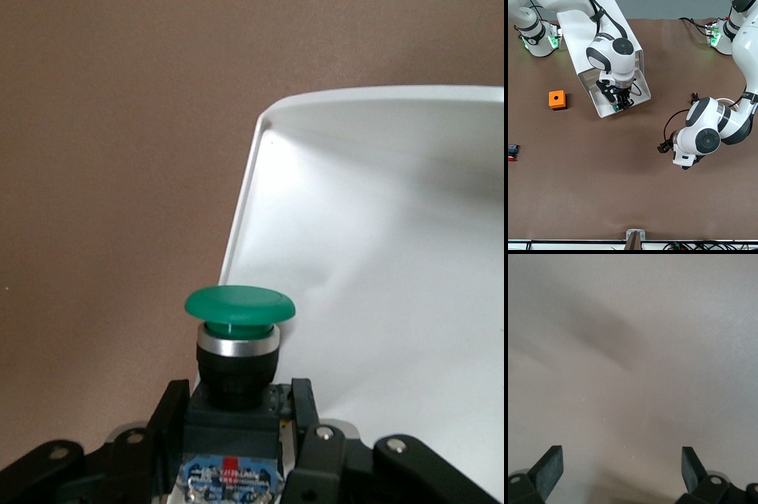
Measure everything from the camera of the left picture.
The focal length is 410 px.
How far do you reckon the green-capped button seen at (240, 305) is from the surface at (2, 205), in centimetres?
approx. 21.1 centimetres
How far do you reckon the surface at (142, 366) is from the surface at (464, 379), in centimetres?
approx. 18.5 centimetres
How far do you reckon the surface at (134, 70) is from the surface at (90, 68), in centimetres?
approx. 2.9 centimetres
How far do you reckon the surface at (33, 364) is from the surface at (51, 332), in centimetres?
approx. 2.4 centimetres
